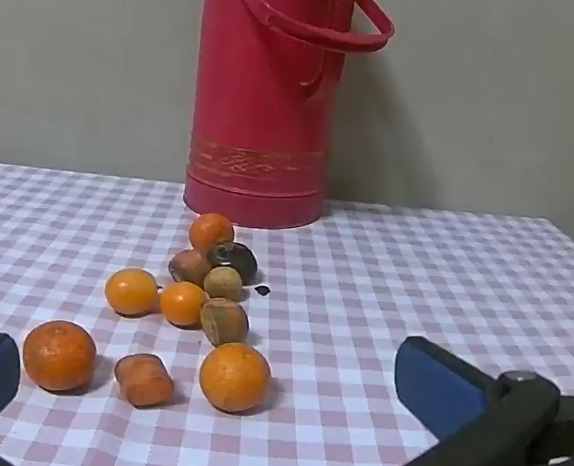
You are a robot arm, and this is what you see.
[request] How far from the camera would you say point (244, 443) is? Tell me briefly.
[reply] That's 29.1 cm.
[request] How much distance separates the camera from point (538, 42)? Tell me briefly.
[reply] About 68.1 cm from the camera.
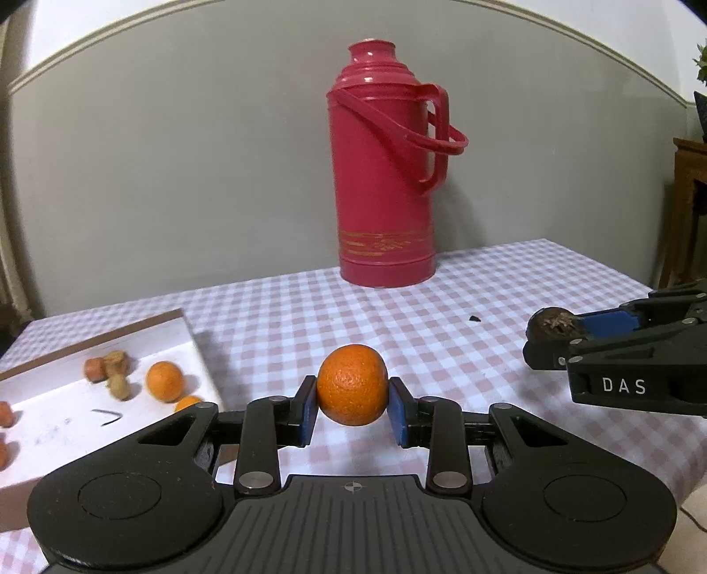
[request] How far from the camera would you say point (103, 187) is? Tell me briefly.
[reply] That's 45.4 cm.
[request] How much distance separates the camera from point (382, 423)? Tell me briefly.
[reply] About 24.3 cm from the camera.
